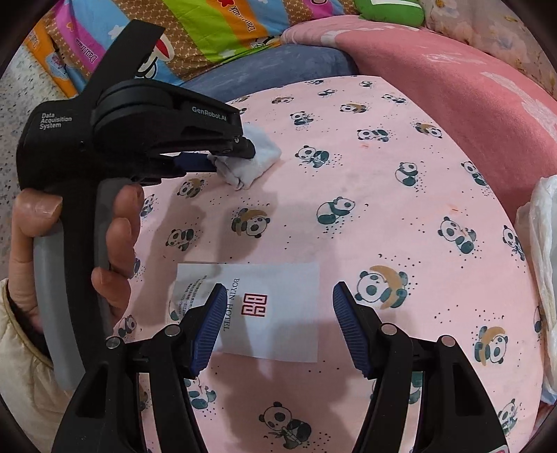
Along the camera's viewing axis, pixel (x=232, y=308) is 13.8 centimeters out.
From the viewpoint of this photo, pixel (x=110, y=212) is 8.4 centimeters away.
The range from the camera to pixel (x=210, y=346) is 8.6 centimeters.
